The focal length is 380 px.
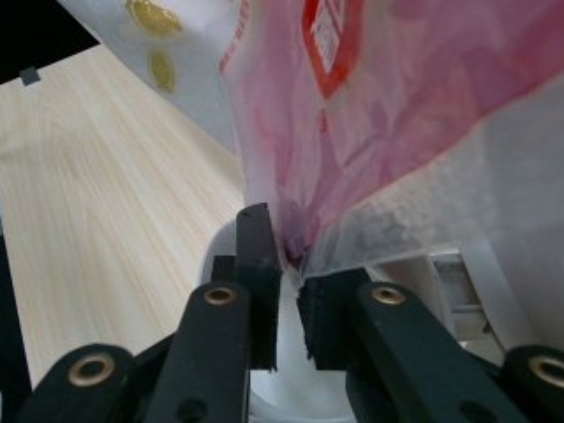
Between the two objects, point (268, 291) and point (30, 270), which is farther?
point (30, 270)

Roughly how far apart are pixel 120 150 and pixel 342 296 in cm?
31.8

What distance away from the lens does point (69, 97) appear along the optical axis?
16.40 inches

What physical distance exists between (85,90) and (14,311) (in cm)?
25.2

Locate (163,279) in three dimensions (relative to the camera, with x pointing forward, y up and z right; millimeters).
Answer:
(247, -45, -79)

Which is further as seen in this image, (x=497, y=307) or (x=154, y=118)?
(x=154, y=118)

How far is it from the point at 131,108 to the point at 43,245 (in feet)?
0.578

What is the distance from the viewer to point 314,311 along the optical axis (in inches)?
3.18

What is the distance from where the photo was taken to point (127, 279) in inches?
9.81

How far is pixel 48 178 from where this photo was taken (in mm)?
328

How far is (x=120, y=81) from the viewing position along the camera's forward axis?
427 millimetres

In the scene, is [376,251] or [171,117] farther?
[171,117]

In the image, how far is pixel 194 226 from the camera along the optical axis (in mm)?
274

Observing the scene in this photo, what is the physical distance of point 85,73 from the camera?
45.3 centimetres

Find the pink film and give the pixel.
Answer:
(404, 106)

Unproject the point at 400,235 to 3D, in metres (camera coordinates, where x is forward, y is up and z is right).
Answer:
(0.077, -0.005, 0.023)

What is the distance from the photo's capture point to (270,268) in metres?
0.078
